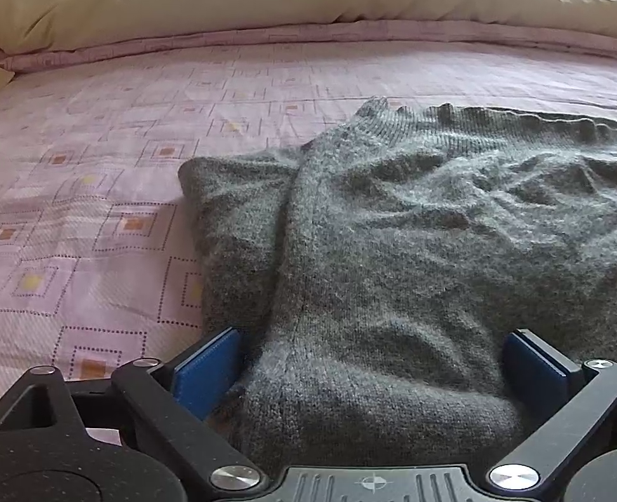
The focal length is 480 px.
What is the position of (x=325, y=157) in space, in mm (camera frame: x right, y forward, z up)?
(8, 222, 44)

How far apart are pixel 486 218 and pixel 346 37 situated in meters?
0.471

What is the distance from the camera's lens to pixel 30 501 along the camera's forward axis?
0.053 meters

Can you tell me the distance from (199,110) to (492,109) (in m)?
0.212

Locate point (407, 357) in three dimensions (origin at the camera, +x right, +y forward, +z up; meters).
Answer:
(0.028, 0.132, -0.031)

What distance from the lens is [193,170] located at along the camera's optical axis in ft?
0.716

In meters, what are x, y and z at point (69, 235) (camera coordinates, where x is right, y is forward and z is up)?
(-0.116, 0.208, 0.006)

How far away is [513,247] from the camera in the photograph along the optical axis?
16.6cm

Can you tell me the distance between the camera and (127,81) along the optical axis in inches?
17.31

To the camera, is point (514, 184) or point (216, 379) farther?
point (514, 184)

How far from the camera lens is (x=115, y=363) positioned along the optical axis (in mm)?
147

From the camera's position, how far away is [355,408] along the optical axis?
0.123 meters

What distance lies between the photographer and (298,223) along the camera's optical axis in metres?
0.175

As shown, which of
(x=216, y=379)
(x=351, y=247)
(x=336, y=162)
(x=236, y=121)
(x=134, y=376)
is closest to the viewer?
(x=134, y=376)

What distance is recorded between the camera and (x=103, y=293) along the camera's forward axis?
0.175 meters

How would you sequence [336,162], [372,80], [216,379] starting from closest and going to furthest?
1. [216,379]
2. [336,162]
3. [372,80]

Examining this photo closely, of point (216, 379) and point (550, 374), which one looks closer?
point (550, 374)

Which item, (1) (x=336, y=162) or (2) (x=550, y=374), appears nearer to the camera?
(2) (x=550, y=374)

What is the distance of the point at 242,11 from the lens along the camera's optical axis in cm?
54.3

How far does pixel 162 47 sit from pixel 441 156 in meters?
0.466

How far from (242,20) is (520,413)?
1.874 ft

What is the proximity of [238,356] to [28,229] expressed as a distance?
5.99 inches

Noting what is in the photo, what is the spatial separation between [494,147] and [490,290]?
0.415 feet
